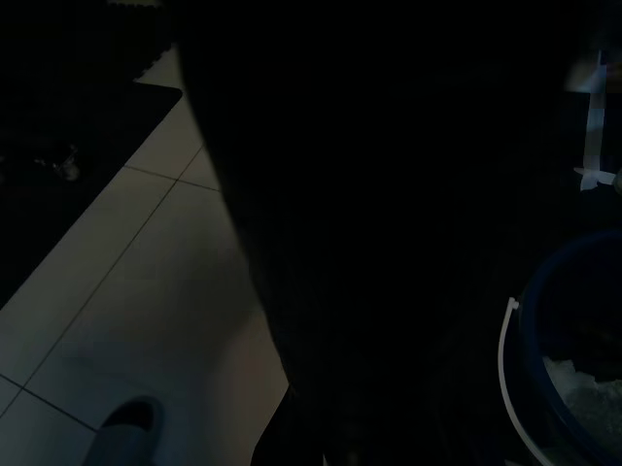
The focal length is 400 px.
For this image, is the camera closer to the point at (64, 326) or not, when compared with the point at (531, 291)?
No
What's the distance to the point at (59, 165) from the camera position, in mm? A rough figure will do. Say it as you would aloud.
Nine hundred nine millimetres
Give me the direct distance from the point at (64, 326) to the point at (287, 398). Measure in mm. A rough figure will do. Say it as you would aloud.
Eight hundred seventy-one millimetres
